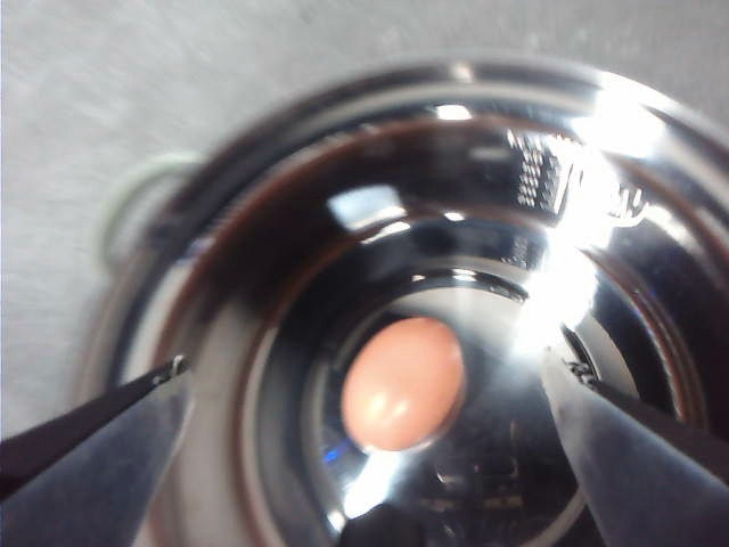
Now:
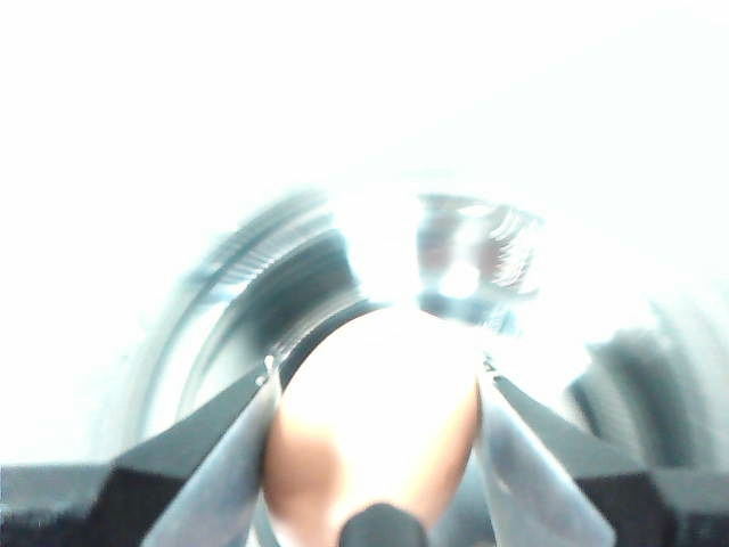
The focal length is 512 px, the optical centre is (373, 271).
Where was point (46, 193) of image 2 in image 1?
[56, 162]
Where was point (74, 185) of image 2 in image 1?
[82, 151]
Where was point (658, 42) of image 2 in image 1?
out of view
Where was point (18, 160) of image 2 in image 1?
[29, 132]
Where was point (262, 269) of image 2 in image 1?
[237, 215]
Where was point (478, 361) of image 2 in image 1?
moved
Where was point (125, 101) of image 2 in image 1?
[125, 61]
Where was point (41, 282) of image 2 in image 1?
[58, 250]
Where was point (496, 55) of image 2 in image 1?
out of view
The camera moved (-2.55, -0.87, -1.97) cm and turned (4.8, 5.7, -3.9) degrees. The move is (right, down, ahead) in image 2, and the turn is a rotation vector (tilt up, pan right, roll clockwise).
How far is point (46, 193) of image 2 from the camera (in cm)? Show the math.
Same point in image 1: (56, 162)
Lens distortion: small
Corrected for the turn = (56, 162) rotated by (-4.8, -5.7, 3.9) degrees = (-6, 176)
Disparity in x = -6 - 46 = -52 px
Pixels from centre = -6 - 373 = -379 px
Depth = (focal length * move right - pixels from centre * move ahead) / disparity = (512 * (-2.55) - (-379) * (-1.97)) / (-52) = (-1305.6 - 746.63) / (-52) = -2052.23 / (-52) = 39.5 cm
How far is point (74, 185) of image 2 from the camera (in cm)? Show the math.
Same point in image 1: (82, 151)
Lens distortion: small
Corrected for the turn = (82, 151) rotated by (-4.8, -5.7, 3.9) degrees = (25, 167)
Disparity in x = 25 - 74 = -49 px
Pixels from centre = 25 - 373 = -348 px
Depth = (focal length * move right - pixels from centre * move ahead) / disparity = (512 * (-2.55) - (-348) * (-1.97)) / (-49) = (-1305.6 - 685.56) / (-49) = -1991.16 / (-49) = 40.6 cm
